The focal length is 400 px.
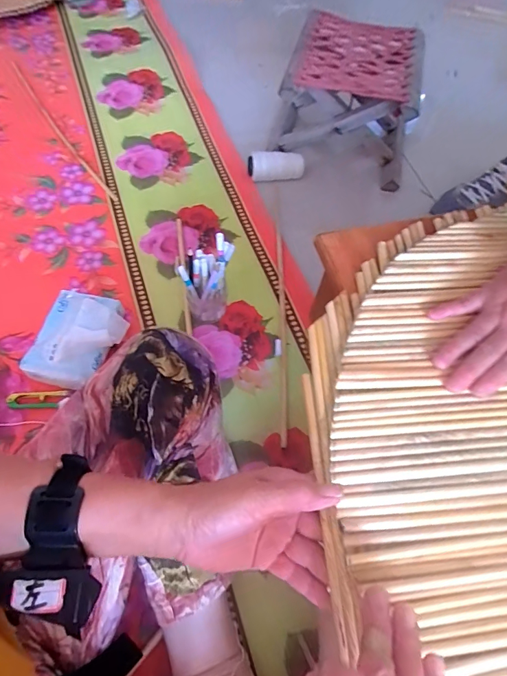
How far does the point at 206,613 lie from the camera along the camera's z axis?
42.3cm

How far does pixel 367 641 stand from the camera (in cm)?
22.7

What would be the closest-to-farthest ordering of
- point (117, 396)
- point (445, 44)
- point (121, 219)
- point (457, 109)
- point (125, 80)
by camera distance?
point (117, 396) < point (121, 219) < point (125, 80) < point (445, 44) < point (457, 109)

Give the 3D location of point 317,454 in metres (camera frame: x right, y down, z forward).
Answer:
(0.052, 0.093, 0.319)

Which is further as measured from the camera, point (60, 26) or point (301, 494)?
point (60, 26)

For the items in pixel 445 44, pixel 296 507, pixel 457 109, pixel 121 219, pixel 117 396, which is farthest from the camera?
pixel 457 109

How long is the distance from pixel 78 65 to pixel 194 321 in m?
0.81

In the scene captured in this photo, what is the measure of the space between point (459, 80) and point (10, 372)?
4.311 ft

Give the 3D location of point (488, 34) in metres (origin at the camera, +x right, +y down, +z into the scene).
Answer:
(0.601, -0.774, 1.016)

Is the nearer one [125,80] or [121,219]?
[121,219]

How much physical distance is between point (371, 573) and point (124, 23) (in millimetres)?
1409

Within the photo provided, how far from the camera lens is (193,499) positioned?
0.950ft

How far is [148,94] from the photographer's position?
3.116ft

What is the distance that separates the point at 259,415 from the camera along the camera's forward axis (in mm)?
569

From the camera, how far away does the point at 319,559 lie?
0.31m

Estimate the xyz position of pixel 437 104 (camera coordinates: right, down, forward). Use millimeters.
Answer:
(538, -683, 1165)

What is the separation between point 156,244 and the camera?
28.29 inches

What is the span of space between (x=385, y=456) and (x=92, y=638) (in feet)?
1.06

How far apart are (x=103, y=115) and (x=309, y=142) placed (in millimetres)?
464

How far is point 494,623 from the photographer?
26.5 centimetres

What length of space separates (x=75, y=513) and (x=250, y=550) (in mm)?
134

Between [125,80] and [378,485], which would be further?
[125,80]

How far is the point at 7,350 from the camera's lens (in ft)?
1.97
